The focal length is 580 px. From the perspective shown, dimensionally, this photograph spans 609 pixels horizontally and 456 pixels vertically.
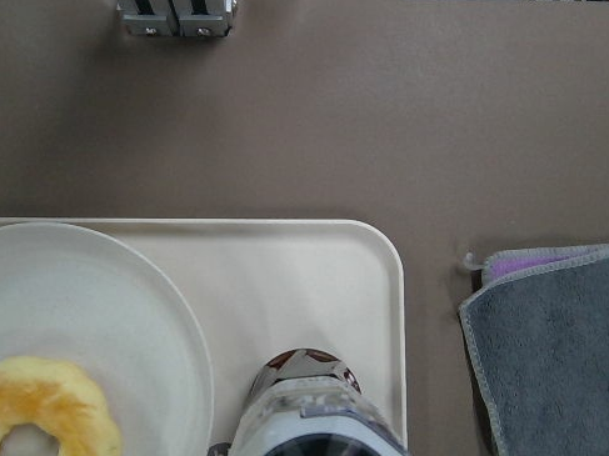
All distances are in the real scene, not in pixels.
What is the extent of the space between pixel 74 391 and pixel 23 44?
0.222 meters

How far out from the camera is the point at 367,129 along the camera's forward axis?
1.220 feet

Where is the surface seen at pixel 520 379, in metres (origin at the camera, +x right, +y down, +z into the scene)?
(0.129, 0.090, 0.350)

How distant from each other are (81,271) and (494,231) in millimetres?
256

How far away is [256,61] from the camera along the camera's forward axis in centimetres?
37.3

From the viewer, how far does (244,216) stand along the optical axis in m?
0.360

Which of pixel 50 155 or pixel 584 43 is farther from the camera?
pixel 584 43

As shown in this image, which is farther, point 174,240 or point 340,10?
point 340,10

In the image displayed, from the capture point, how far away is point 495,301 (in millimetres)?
353

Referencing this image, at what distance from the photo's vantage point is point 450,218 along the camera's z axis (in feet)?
1.208

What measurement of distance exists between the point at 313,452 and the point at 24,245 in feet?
0.780

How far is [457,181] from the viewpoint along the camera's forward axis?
37.1 centimetres

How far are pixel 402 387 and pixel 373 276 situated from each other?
2.68 inches

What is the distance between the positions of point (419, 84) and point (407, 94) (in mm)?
11

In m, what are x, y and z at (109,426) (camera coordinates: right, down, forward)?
(-0.108, 0.110, 0.315)

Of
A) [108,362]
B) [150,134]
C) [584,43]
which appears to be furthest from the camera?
[584,43]

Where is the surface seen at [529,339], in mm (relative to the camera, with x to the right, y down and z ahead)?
(135, 67, 353)

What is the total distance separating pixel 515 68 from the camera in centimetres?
38.2

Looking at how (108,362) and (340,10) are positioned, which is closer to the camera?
(108,362)

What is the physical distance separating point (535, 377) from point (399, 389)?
0.081 meters

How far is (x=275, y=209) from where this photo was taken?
36.2cm

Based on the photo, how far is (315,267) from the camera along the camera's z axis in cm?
35.8

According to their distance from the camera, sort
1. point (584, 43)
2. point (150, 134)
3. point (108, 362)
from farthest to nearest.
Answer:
point (584, 43), point (150, 134), point (108, 362)
